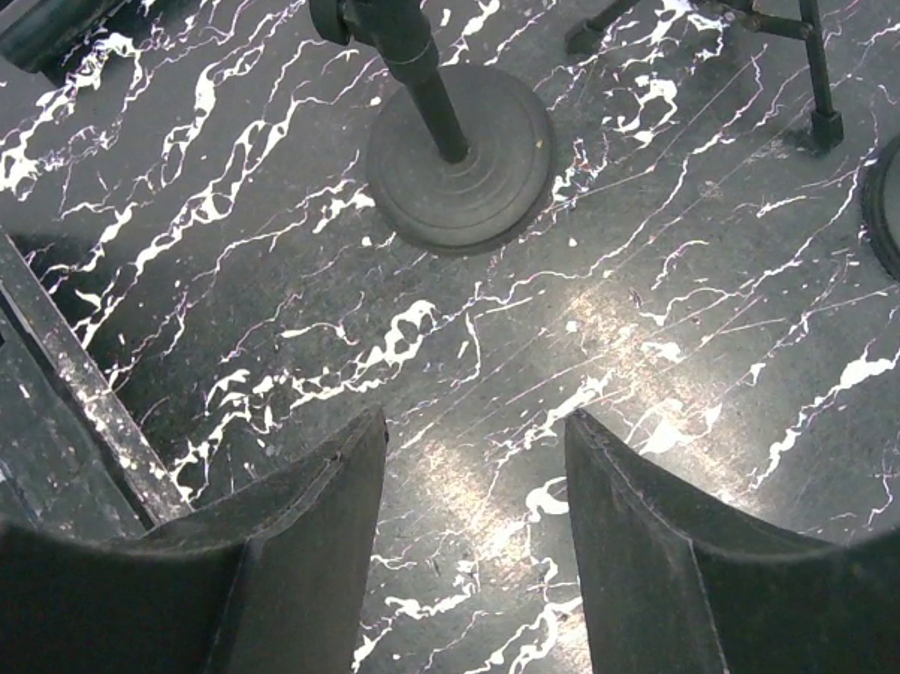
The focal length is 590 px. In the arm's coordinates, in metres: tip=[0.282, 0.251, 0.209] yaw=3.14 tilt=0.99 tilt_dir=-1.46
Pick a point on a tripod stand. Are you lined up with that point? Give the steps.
Tripod stand: at (736, 3)
Spot straight below the gripper: (535, 418)
Gap right in the image ≈ 0.113 m
Gap up in the image ≈ 0.220 m
Image right, in the arm's axes = (cos(yaw), sin(yaw)) = (cos(3.14), sin(3.14)) = (-1.000, 0.002)
Image up, in the arm's axes = (-sin(yaw), cos(yaw)) = (-0.002, -1.000)
Move = gap right × image right + gap up × image up = 0.113 × (-1.000, 0.002) + 0.220 × (-0.002, -1.000) = (-0.113, -0.220) m
Goal = tip + move = (0.282, 0.251) + (-0.113, -0.220) = (0.169, 0.031) m
Length of the move = √((-0.113)² + (-0.220)²) = 0.247 m
Lined up (within 0.02 m)? 0.247 ≥ 0.02, so no
